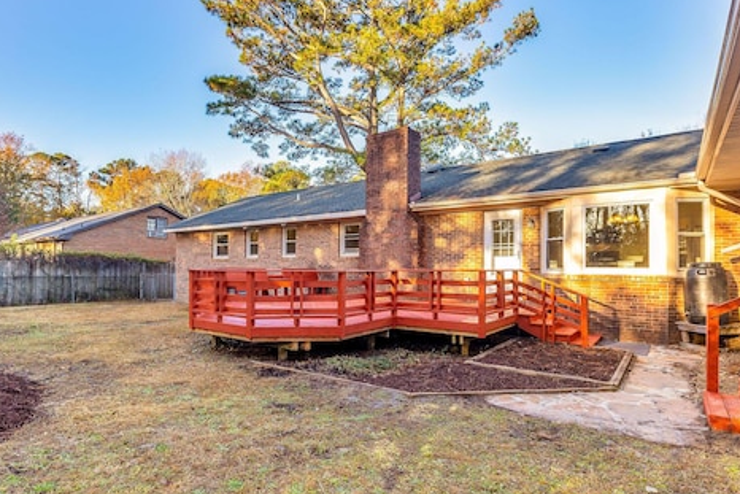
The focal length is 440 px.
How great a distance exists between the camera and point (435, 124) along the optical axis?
1888 cm

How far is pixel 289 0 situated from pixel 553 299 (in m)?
14.9

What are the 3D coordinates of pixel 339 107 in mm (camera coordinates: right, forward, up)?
(-1353, 18996, 5854)

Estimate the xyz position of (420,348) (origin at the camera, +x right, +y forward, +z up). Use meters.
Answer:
(0.87, 7.82, -1.82)

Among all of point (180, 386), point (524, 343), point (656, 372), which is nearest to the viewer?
point (180, 386)

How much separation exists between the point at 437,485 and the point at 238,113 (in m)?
18.6

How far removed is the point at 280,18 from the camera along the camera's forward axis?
57.0 ft

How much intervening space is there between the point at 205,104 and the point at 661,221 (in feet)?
54.2

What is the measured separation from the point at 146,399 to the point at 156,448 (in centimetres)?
151

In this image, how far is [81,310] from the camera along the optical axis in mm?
14139

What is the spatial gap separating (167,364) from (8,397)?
86.5 inches

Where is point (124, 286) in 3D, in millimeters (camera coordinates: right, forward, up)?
(-10556, 18355, -1723)

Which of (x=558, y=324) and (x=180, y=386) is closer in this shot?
(x=180, y=386)

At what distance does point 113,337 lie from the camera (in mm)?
8721

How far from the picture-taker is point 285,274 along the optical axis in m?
7.56

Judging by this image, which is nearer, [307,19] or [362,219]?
[362,219]

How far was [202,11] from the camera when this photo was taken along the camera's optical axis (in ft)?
55.6

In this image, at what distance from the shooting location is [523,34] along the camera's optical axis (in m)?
16.8

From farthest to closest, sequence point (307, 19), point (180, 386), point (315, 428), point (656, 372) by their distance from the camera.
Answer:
point (307, 19), point (656, 372), point (180, 386), point (315, 428)

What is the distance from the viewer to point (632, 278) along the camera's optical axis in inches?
338

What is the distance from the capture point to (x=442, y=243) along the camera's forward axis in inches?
432

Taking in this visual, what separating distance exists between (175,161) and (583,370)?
35.9 metres

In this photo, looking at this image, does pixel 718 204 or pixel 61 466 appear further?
pixel 718 204
